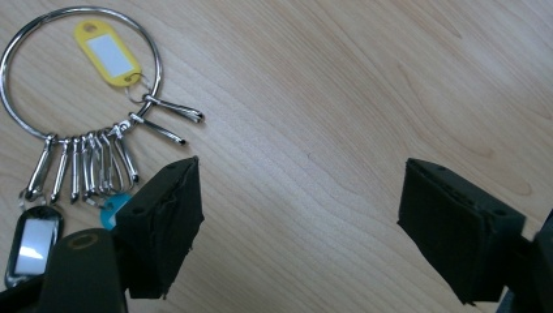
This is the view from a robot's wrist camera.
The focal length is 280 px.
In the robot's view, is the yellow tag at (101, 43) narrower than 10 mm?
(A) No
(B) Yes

A

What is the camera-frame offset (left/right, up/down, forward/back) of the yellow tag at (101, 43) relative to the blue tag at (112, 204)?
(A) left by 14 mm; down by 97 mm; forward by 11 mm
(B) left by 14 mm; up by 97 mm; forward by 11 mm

B

